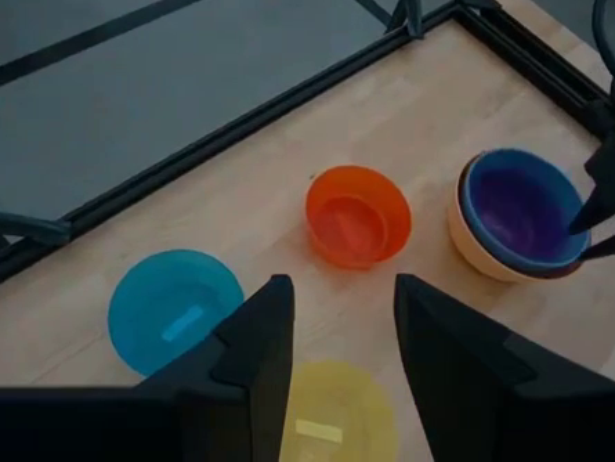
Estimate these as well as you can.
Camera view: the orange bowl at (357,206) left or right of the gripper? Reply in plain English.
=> I'm going with right.
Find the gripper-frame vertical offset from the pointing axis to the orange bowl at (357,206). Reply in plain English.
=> Go 11.7cm down.
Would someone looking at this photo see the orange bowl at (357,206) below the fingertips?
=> No.
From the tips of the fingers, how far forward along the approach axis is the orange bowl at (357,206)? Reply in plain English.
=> Roughly 41.5cm.
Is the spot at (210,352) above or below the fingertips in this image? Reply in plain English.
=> The spot at (210,352) appears below the fingertips in the image.
